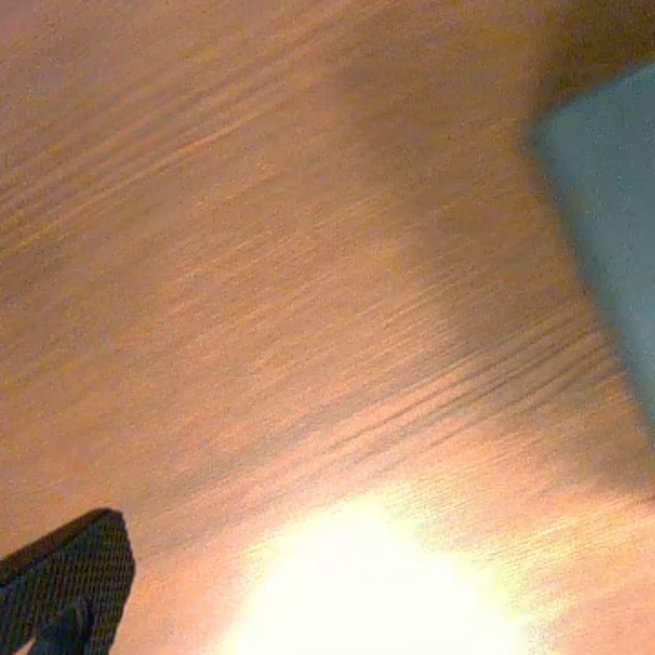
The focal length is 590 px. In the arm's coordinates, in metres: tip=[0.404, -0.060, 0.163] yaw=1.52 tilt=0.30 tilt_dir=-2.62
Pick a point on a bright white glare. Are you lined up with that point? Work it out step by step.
Bright white glare: pixel (357, 594)
Where the gripper would land: (474, 326)
Error right in the image ~ -0.056 m
Error up in the image ~ -0.143 m
Image right, in the arm's axes = (cos(yaw), sin(yaw)) = (cos(1.52), sin(1.52)) = (0.051, 0.999)
Image up, in the arm's axes = (-sin(yaw), cos(yaw)) = (-0.999, 0.051)
Move = error right * image right + error up * image up = -0.056 * (0.051, 0.999) + (-0.143) * (-0.999, 0.051) = (0.140, -0.063) m
New position = tip + move = (0.404, -0.060) + (0.140, -0.063) = (0.544, -0.123) m
Length of the move = sqrt(0.140**2 + (-0.063)**2) = 0.154 m
Lined up (within 0.02 m)? 0.154 >= 0.02, so no
